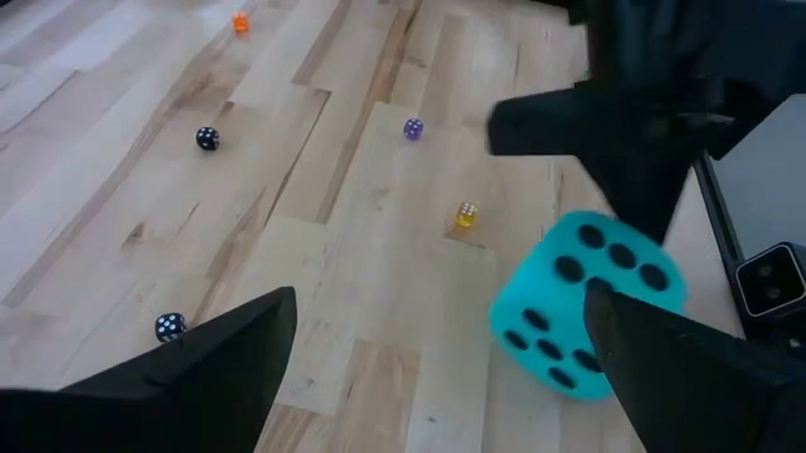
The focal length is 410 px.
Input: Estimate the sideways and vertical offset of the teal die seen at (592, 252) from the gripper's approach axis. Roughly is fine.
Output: You'd move 9 cm to the right and 3 cm down.
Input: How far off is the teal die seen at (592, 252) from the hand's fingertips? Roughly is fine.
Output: It's 14 cm.
